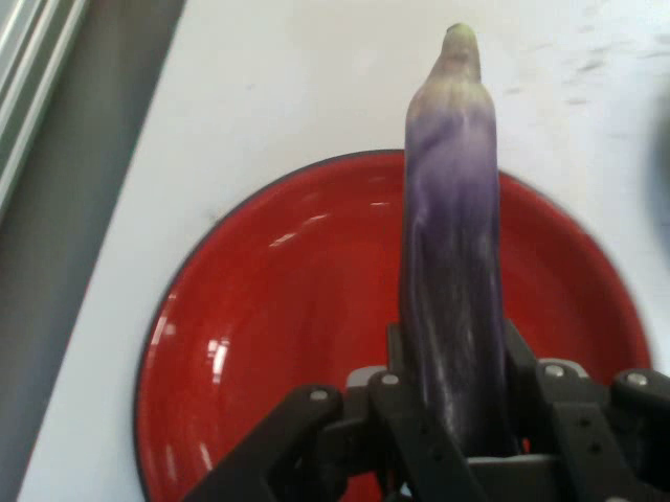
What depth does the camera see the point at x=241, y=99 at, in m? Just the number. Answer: 0.397
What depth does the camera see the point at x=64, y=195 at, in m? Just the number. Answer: 0.507
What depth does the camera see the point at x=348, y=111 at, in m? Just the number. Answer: 0.387
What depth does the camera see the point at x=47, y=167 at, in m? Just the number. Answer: 0.508
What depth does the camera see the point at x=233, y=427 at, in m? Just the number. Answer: 0.324
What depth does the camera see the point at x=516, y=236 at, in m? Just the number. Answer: 0.337
